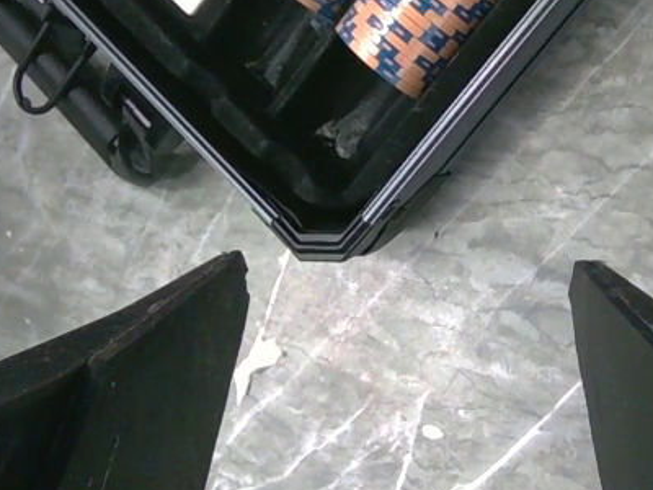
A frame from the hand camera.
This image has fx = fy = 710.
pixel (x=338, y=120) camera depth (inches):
10
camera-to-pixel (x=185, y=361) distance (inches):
5
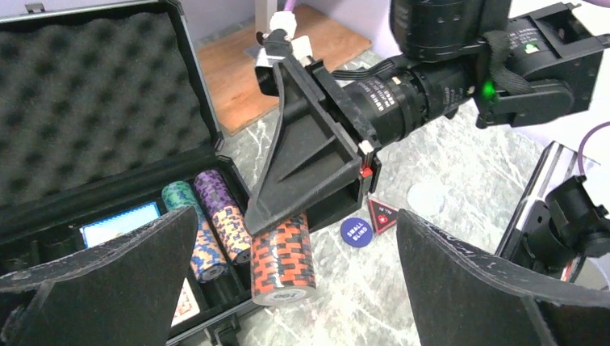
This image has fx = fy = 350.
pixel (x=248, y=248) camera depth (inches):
17
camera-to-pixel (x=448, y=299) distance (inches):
4
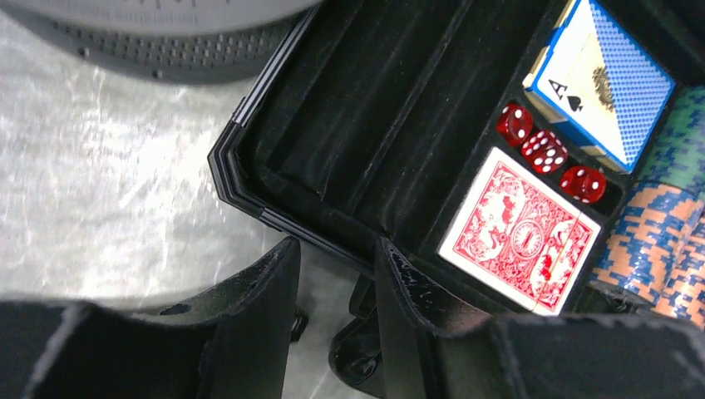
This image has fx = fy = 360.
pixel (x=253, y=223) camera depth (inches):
7
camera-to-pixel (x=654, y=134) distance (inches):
9
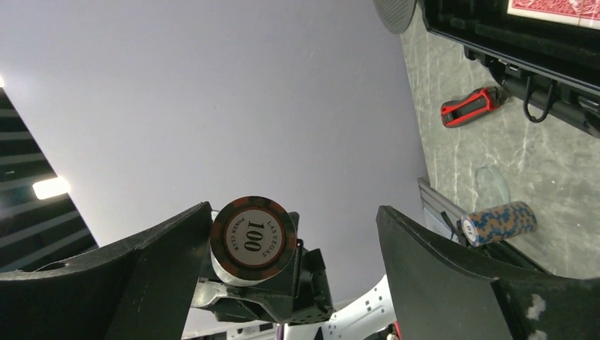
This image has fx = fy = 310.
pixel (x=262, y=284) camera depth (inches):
9
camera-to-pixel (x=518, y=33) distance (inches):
9
